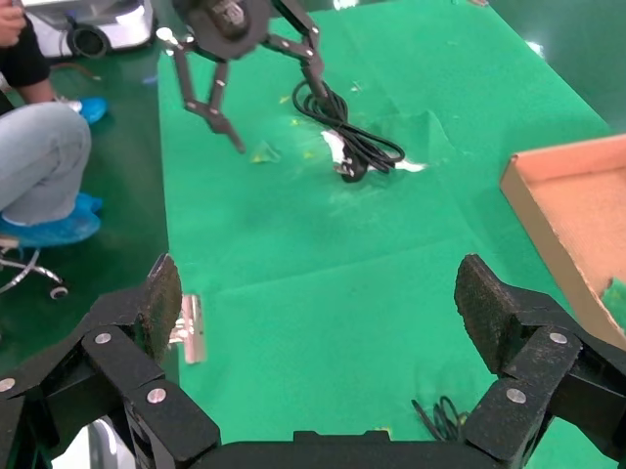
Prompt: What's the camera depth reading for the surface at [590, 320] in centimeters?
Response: 41.1cm.

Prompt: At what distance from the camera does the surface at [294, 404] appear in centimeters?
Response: 38.5cm.

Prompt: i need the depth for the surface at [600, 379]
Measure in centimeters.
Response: 9.7cm.

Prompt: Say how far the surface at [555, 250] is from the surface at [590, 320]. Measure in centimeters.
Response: 7.7cm.

